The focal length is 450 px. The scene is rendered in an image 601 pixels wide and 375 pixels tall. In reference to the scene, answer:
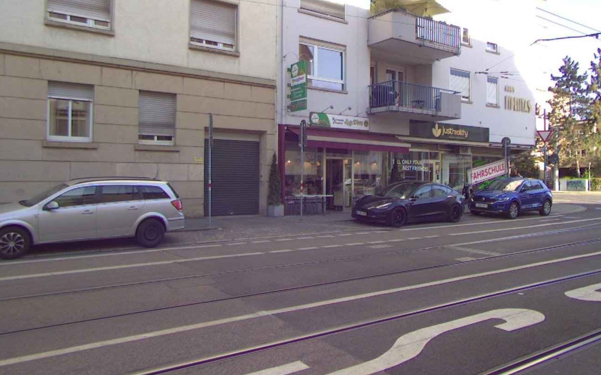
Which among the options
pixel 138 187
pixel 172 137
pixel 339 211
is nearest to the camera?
pixel 138 187

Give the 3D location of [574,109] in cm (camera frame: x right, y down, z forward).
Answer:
(3590, -988, 5945)

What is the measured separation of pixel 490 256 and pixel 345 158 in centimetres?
1156

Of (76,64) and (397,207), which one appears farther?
(397,207)

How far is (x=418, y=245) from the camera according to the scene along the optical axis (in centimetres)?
956

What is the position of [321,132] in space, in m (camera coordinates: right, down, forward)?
(0.81, -2.06, 17.40)

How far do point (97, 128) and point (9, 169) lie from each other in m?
2.46

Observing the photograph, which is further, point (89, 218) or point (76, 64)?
point (76, 64)

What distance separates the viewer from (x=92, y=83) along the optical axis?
1303 centimetres

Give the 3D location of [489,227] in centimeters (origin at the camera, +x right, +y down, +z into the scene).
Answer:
(537, 109, 1298)

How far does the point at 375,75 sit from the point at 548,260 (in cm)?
1445

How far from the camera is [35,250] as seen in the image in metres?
9.24

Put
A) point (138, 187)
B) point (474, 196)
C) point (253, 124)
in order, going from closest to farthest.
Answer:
point (138, 187) → point (253, 124) → point (474, 196)

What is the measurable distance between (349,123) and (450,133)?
6436mm

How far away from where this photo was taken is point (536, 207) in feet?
64.3

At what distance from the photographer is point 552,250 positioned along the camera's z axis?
29.5 feet

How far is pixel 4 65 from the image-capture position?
11.8m

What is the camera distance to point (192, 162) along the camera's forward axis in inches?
585

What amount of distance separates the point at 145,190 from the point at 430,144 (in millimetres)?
16604

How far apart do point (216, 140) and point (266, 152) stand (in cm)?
187

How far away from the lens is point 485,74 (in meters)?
23.9

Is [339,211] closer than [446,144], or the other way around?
[339,211]

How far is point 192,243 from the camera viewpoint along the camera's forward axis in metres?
10.4
